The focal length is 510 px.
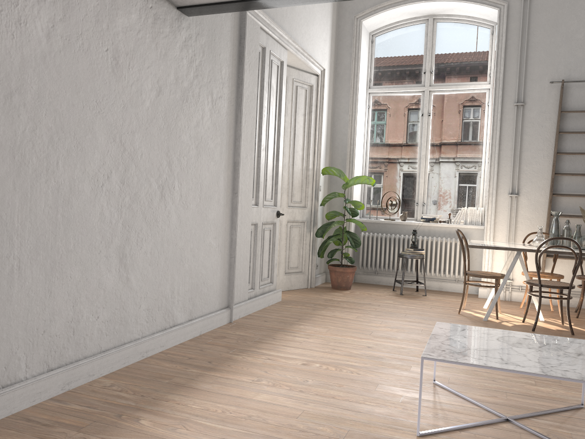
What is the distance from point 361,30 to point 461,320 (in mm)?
4285

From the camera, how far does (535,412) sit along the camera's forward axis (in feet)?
9.18

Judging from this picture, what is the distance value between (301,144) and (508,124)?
2677 mm

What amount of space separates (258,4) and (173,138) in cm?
110

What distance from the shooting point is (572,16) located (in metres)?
6.23

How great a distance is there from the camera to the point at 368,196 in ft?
25.2

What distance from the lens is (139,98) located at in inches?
130

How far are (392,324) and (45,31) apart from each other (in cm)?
371

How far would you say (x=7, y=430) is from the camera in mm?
2316

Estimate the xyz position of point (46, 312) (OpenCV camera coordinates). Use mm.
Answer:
(-1304, 472, 2686)

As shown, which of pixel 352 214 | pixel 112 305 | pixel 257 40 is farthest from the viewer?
pixel 352 214

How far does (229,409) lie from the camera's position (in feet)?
8.77

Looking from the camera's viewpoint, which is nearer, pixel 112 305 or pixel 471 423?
pixel 471 423

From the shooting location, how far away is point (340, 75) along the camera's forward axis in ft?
23.9

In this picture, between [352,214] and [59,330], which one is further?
[352,214]

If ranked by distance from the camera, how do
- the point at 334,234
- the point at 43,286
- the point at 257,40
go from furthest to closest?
1. the point at 334,234
2. the point at 257,40
3. the point at 43,286

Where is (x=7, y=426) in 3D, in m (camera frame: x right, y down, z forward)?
(-1.33, 0.94, 2.36)

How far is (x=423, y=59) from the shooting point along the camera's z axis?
735 cm

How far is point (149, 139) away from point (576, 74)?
5424mm

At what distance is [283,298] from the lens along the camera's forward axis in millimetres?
5955

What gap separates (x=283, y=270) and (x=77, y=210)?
3.79m

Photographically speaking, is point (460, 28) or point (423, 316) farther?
point (460, 28)

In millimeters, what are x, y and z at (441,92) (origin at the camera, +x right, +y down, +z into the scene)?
(2136, -1887, 7270)
